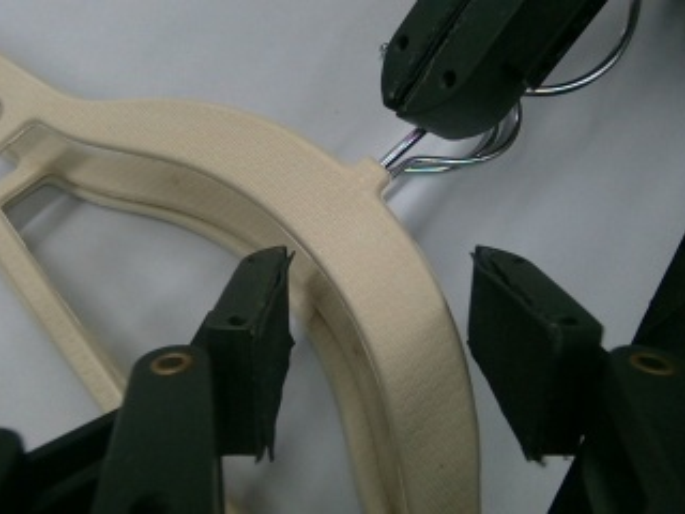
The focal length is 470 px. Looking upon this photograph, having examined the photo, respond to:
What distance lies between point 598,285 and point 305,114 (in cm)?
10.2

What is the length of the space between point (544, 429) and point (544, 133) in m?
0.109

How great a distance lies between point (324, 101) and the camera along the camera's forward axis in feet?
0.502

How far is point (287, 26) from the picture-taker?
16.4 cm

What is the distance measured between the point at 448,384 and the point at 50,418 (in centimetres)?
9.9

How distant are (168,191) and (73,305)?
40 millimetres

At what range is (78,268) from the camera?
0.129m

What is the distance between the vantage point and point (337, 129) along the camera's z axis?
149 millimetres

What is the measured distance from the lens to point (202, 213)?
12.8 centimetres

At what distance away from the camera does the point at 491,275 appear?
8.7cm

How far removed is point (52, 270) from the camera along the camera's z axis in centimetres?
12.8

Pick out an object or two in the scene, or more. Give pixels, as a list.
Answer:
- chrome wire hook [478, 150]

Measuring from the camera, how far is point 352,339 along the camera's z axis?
11.5 cm

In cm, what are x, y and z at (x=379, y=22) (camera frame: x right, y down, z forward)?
(1.3, -8.4, 16.6)

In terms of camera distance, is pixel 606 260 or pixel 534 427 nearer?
pixel 534 427

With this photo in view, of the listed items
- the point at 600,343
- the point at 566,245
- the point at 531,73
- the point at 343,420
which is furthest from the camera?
the point at 566,245

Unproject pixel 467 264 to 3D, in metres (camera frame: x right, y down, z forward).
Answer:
(0.036, 0.002, 0.134)

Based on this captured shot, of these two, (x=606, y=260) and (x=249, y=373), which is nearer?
(x=249, y=373)
